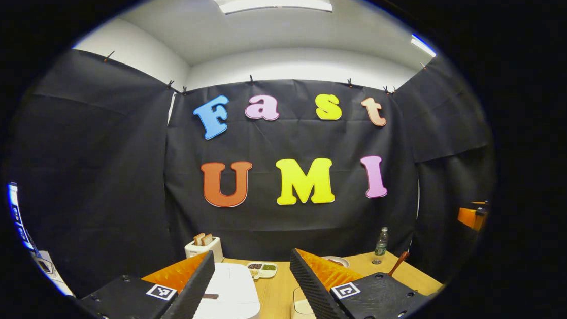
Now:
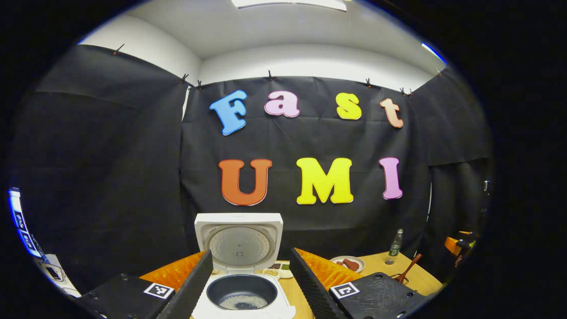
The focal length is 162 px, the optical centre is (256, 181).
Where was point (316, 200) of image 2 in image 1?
[296, 201]
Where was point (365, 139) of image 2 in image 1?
[345, 139]
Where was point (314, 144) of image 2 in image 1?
[294, 145]
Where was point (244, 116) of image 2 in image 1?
[226, 120]
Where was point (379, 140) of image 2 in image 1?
[360, 139]
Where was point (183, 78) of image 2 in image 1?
[169, 84]
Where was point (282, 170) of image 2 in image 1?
[262, 172]
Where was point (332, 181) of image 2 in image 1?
[312, 181]
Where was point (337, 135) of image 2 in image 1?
[317, 136]
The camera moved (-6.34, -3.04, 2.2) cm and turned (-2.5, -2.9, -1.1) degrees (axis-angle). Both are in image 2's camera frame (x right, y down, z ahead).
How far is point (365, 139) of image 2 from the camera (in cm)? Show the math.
Same point in image 1: (345, 139)
Lens distortion: too large to triangulate
Estimated depth ≈ 77.0 cm
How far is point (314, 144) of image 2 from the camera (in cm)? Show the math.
Same point in image 1: (294, 145)
Lens distortion: too large to triangulate
Estimated depth ≈ 84.0 cm
